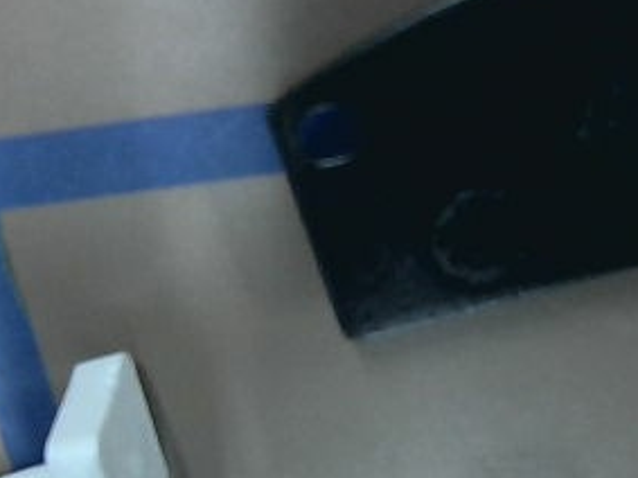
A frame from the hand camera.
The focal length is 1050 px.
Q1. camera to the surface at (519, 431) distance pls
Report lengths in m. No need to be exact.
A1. 0.16 meters from the camera.

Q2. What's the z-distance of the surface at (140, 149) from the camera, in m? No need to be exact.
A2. The surface at (140, 149) sits about 0.15 meters away.

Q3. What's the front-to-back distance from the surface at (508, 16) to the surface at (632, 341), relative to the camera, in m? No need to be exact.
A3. My estimate is 0.02 meters.

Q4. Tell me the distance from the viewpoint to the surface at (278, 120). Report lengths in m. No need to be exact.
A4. Estimated at 0.13 meters.

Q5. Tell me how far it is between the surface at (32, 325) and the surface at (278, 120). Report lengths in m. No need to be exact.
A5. 0.05 meters

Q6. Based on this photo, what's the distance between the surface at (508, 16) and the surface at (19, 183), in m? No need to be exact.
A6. Roughly 0.07 meters.

